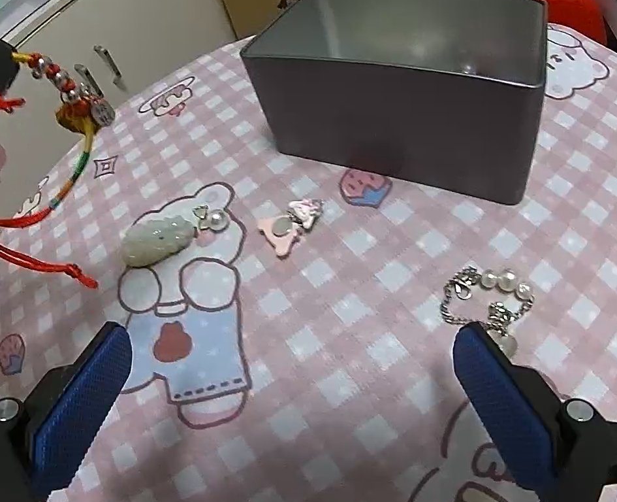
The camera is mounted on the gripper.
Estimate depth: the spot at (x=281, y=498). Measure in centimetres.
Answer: 12.9 centimetres, roughly.
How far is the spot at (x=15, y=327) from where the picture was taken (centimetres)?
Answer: Close to 20.0 centimetres.
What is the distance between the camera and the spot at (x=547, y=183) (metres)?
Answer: About 0.176 metres.
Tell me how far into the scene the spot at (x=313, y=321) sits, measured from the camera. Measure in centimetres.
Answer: I'd say 16.8 centimetres.
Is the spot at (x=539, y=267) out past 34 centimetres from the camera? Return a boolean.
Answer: false
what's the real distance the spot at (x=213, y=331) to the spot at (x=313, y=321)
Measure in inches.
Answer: ~1.8 inches
